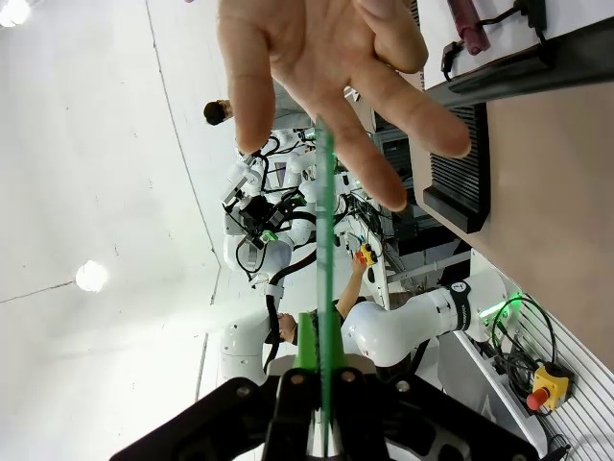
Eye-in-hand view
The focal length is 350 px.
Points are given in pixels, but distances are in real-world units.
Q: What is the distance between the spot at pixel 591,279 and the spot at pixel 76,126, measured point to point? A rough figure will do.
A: 5.2 m
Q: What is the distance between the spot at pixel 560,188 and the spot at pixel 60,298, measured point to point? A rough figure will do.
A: 6.1 m
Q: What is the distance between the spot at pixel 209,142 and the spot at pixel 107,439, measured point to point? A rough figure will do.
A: 3.8 m
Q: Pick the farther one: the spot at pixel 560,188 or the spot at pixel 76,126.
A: the spot at pixel 76,126
